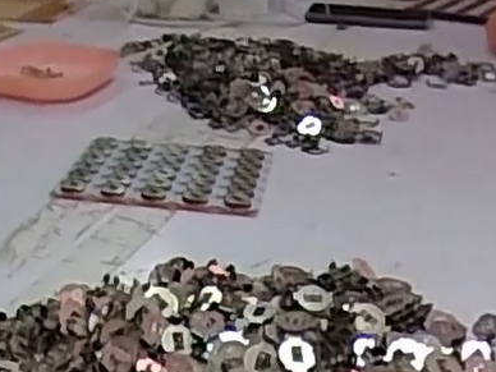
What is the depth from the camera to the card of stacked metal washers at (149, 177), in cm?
62.9
